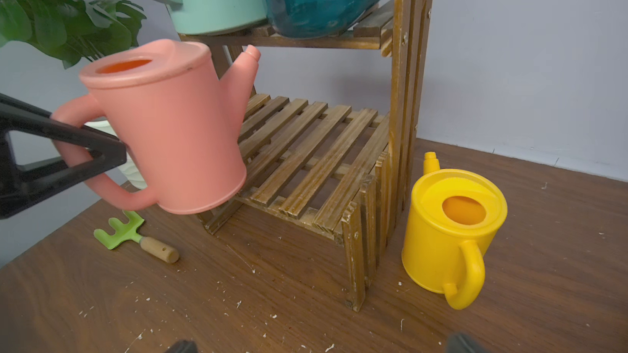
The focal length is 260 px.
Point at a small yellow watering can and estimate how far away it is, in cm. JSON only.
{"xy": [458, 213], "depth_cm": 28.9}
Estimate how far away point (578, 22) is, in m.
0.35
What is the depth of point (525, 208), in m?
0.39
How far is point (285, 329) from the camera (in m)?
0.33
